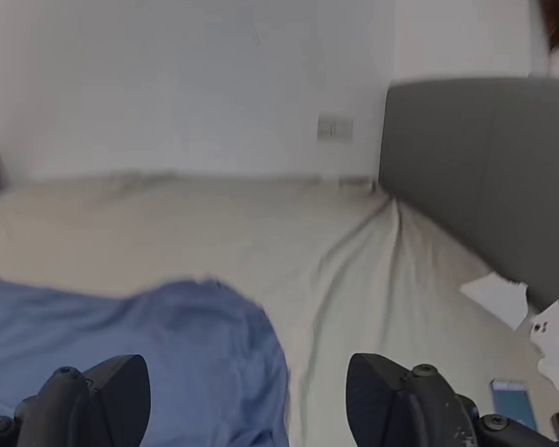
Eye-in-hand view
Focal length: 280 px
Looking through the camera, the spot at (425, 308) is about 19.0in away.
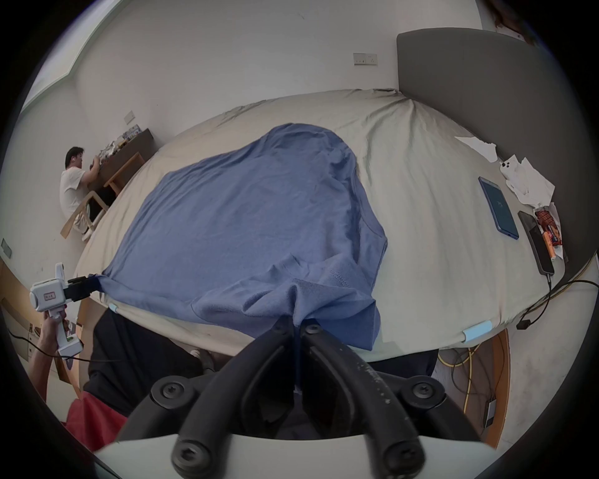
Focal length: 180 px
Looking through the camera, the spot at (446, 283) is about 6.8in away.
